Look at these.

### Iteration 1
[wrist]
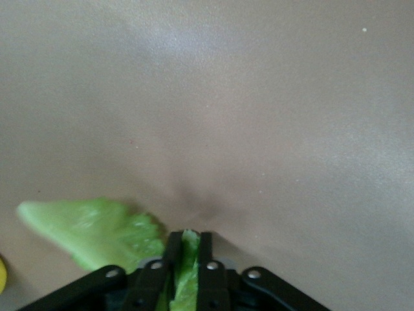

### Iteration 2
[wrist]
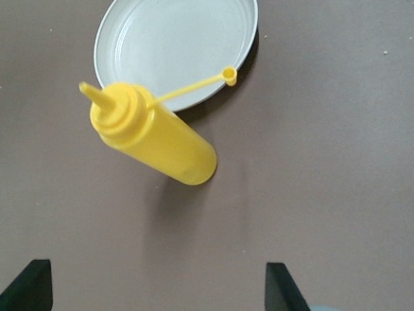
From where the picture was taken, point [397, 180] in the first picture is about 142 mm away.
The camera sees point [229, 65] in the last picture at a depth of 374 mm.
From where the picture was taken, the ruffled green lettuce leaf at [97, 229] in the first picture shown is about 163 mm away.
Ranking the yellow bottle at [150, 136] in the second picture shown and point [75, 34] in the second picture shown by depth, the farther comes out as point [75, 34] in the second picture shown.
